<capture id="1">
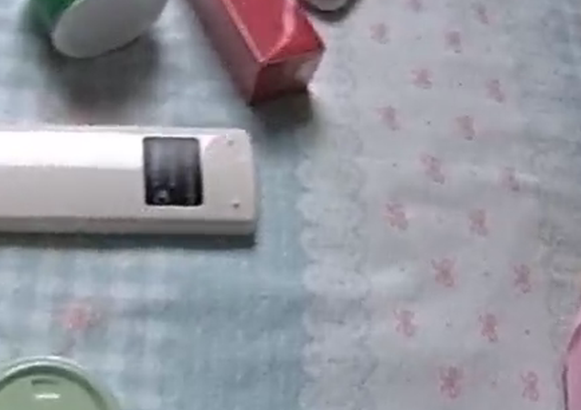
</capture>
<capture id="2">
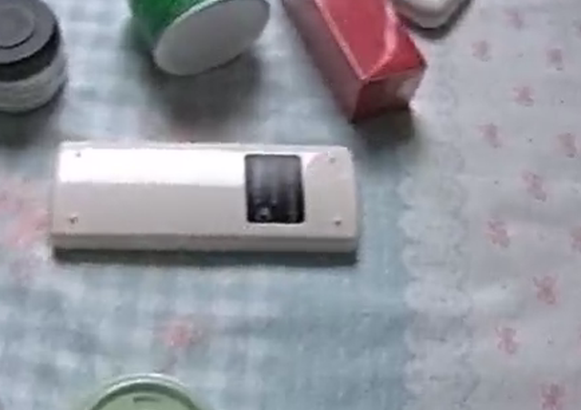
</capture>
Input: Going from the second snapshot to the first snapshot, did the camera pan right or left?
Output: Right
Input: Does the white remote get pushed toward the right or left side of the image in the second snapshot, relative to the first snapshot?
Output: Right
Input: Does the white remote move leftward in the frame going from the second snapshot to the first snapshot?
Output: Yes
